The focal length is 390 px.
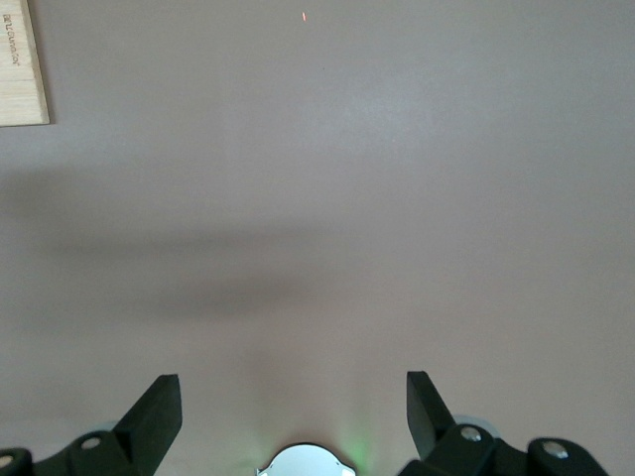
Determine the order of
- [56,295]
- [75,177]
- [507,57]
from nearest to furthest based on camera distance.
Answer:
[507,57], [75,177], [56,295]

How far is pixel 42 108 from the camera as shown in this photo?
0.602 m

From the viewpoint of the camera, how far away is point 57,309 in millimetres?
674

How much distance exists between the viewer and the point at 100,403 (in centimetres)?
71.0

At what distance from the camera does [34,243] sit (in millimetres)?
651

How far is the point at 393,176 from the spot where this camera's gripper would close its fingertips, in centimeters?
50.2

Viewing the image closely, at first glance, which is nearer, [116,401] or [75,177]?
[75,177]

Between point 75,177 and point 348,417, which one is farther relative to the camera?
point 348,417

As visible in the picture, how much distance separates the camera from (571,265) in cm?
64.5

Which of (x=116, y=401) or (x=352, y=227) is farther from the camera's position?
(x=116, y=401)

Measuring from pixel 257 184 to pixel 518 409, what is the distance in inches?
24.37

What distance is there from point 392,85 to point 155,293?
1.717ft

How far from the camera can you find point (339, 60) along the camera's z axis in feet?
1.927

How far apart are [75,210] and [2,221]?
0.129 metres

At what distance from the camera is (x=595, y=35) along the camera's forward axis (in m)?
0.574

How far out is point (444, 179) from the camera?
62.1cm

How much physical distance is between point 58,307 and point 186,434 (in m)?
0.329

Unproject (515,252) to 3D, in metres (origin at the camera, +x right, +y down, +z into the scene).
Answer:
(0.329, 0.022, 0.642)

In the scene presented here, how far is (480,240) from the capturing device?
2.097ft

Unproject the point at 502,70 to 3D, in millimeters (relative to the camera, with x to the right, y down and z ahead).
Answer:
(281, -260, 586)

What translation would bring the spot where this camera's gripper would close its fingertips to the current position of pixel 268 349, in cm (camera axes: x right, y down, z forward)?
(-8.1, 13.6, 51.9)

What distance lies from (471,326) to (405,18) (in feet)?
1.687

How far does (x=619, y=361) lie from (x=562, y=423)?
0.502 feet

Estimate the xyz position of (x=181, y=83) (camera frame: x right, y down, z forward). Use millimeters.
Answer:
(-217, -244, 597)

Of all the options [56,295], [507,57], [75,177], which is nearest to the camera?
[507,57]

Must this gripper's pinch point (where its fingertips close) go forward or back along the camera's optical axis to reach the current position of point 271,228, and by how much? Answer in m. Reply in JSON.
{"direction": "forward", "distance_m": 0.476}

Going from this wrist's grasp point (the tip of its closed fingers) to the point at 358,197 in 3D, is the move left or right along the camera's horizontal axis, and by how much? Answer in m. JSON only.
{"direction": "right", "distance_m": 0.074}
